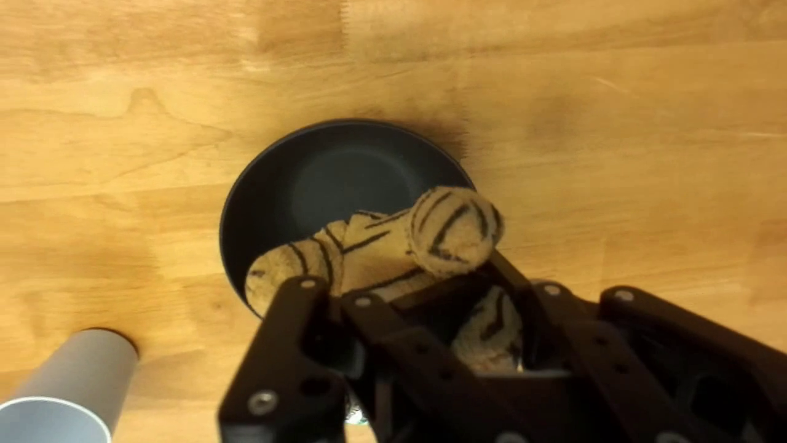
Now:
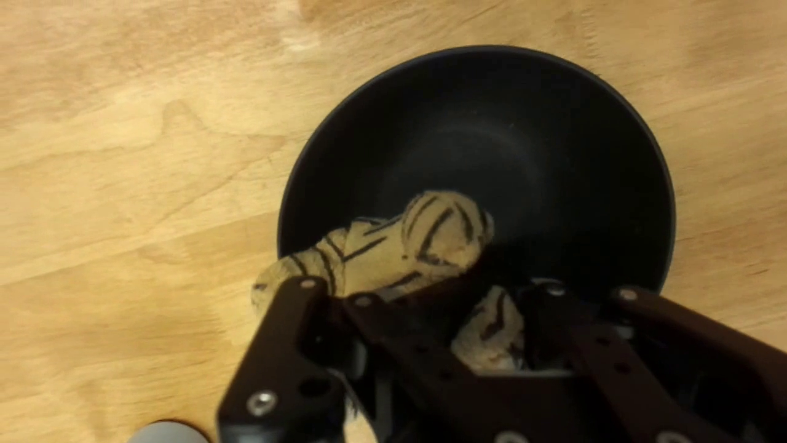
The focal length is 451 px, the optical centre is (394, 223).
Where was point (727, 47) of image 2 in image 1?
[552, 131]
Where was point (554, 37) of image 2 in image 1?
[442, 101]
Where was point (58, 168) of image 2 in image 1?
[29, 121]
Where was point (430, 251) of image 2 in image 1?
moved
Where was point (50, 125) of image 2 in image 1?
[27, 85]
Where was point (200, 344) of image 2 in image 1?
[137, 274]
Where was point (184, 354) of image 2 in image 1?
[122, 280]
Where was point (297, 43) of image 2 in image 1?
[252, 66]
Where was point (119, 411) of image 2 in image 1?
[58, 317]
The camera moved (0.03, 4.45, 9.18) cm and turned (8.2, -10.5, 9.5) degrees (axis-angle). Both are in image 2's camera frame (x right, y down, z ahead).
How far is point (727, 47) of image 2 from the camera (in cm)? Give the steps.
Match in image 1: (552, 131)
Lens distortion: small
Without the rotation = (552, 131) rotated by (-8.2, 10.5, -9.5) degrees = (633, 159)
Parallax in y = 159 − 47 = 112 px
Pixels from centre = 159 − 223 = -64 px
Depth = (focal length × move down − pixels from centre × move ahead) / parallax = (451 × 4.45 − (-64) × 9.18) / 112 = (2006.95 − (-587.52)) / 112 = 2594.47 / 112 = 23.2 cm
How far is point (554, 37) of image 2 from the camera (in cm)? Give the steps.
Match in image 1: (442, 101)
Lens distortion: small
Without the rotation = (442, 101) rotated by (-8.2, 10.5, -9.5) degrees = (509, 152)
Parallax in y = 152 − 37 = 115 px
Pixels from centre = 152 − 223 = -71 px
Depth = (focal length × move down − pixels from centre × move ahead) / parallax = (451 × 4.45 − (-71) × 9.18) / 115 = (2006.95 − (-651.78)) / 115 = 2658.73 / 115 = 23.1 cm
